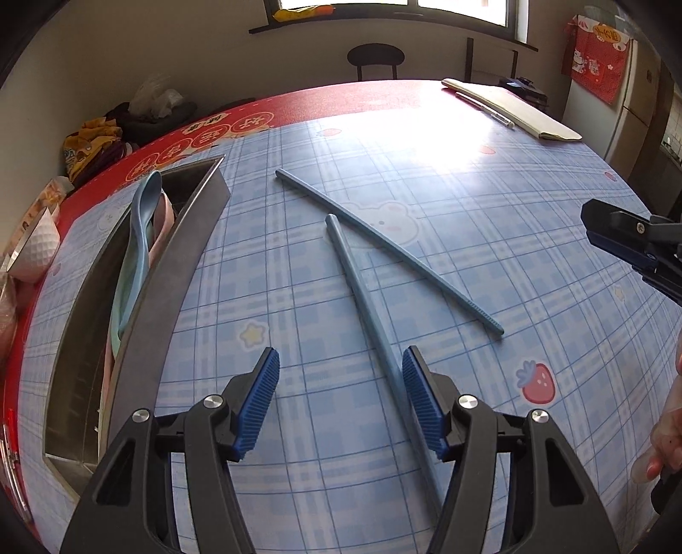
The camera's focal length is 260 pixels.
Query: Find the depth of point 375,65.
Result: roughly 86.6cm
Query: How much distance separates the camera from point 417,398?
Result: roughly 9.2cm
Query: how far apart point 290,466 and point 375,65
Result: roughly 132.0cm
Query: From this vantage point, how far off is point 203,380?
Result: roughly 12.9cm
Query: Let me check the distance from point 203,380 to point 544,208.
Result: roughly 29.8cm
